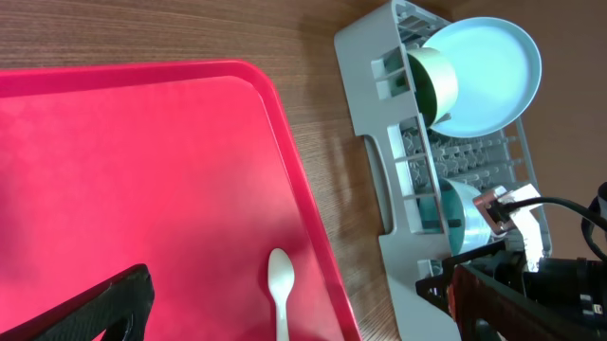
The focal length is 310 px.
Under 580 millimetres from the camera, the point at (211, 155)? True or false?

True

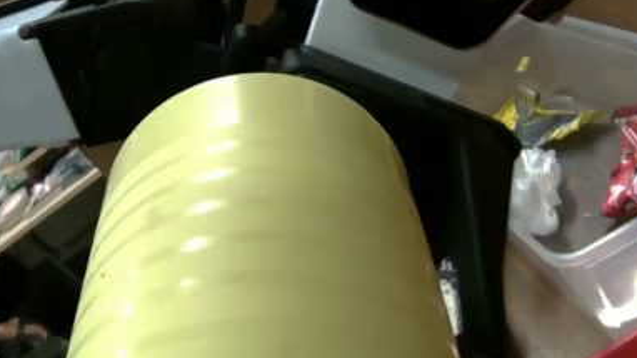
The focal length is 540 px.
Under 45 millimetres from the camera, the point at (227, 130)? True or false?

False

